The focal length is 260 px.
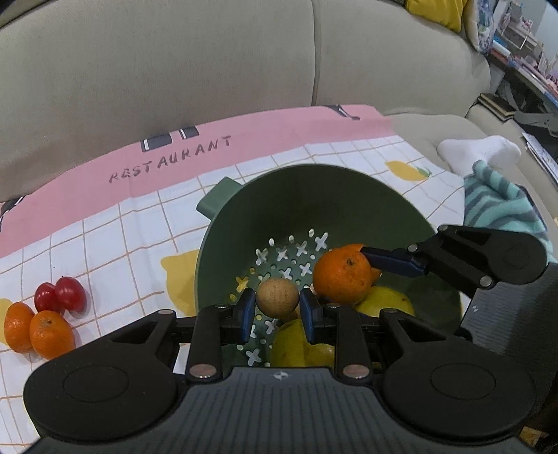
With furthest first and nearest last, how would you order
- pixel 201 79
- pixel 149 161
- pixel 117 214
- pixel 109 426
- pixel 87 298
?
pixel 201 79 > pixel 149 161 > pixel 117 214 > pixel 87 298 > pixel 109 426

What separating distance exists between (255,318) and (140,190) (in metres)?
0.192

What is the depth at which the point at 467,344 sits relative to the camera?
0.198 ft

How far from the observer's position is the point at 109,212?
0.242 metres

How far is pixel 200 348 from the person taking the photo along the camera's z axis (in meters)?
0.072

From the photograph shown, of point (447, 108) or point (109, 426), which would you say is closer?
point (109, 426)

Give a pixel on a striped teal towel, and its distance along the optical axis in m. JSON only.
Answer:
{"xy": [502, 203], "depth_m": 0.249}

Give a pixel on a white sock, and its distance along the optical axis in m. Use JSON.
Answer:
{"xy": [478, 152], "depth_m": 0.386}

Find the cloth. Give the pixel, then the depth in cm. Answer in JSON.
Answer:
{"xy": [122, 224], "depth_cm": 23.7}

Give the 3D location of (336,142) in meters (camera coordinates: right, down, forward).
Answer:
(0.084, -0.137, 0.371)

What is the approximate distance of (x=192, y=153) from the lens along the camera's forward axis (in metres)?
0.311

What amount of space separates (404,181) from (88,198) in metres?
0.431

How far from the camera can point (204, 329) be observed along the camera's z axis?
83 millimetres

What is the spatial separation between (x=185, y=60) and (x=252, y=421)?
0.400 m

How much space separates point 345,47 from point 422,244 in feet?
1.422

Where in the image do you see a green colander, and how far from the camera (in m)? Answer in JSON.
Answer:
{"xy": [349, 196], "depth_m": 0.225}

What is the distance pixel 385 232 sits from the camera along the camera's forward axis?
23.2cm

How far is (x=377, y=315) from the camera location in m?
0.177

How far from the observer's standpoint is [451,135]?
21.48 inches

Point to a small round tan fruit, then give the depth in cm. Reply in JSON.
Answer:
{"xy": [278, 298], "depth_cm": 14.6}

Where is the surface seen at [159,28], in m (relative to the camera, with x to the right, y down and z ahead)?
(-0.167, -0.283, 0.245)
